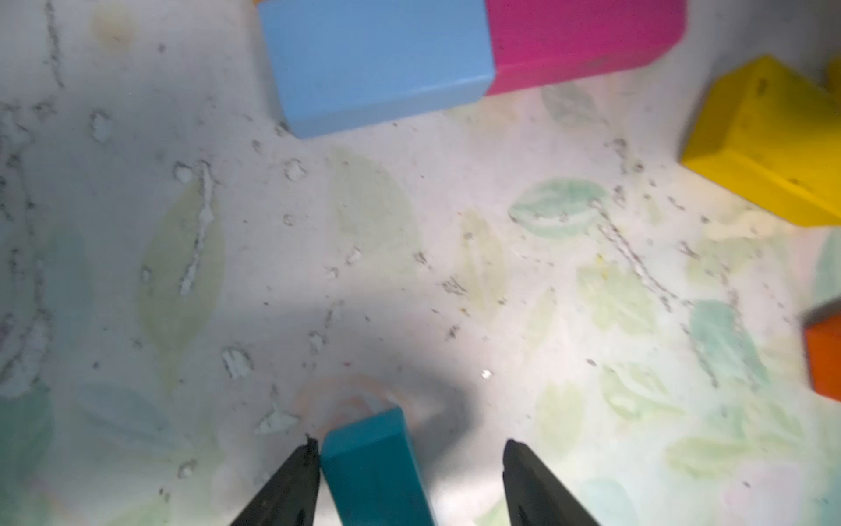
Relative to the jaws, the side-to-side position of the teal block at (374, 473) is 0.5 in to the left.
